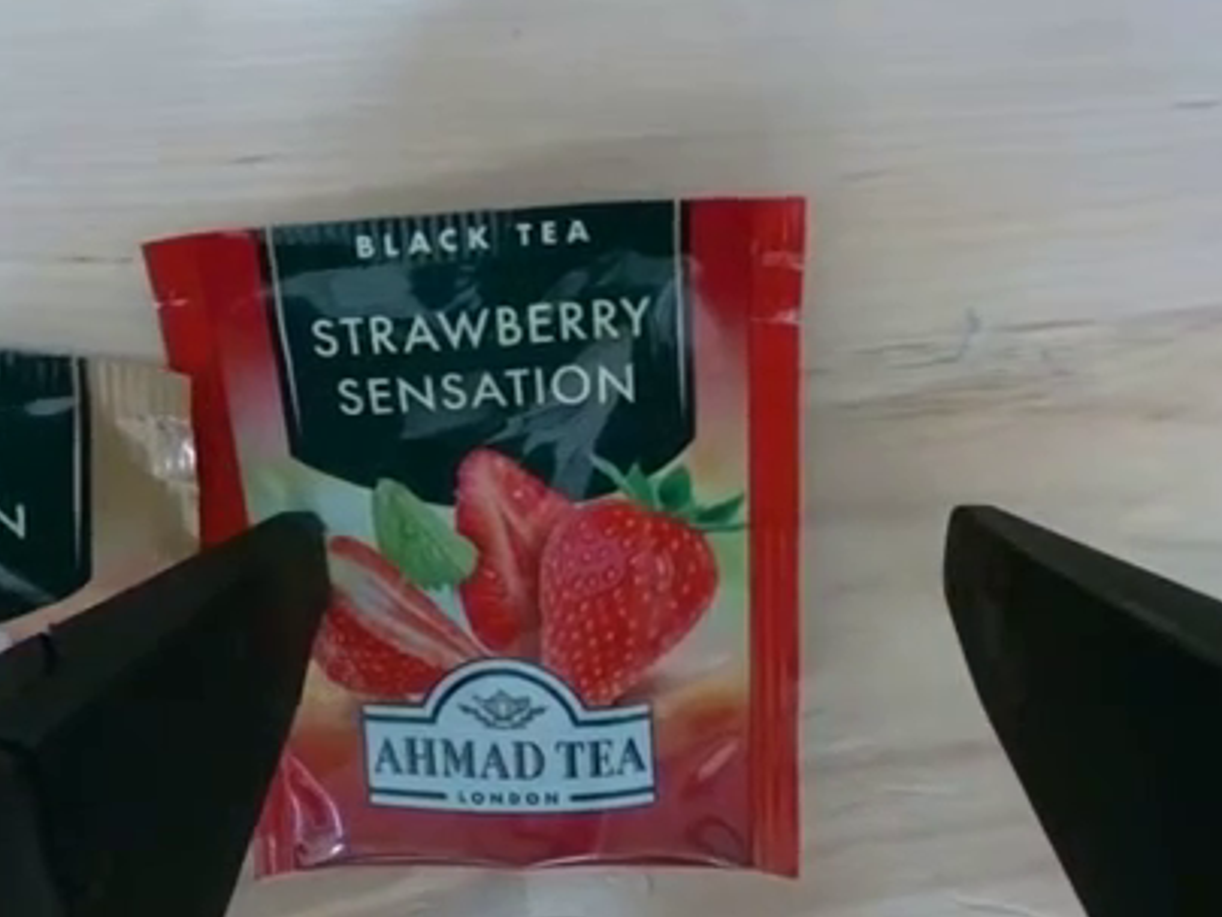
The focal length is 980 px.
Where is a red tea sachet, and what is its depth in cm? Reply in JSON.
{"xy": [500, 379], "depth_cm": 10.1}
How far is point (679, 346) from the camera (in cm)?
10.2
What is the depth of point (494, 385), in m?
0.10
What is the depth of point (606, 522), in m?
0.10
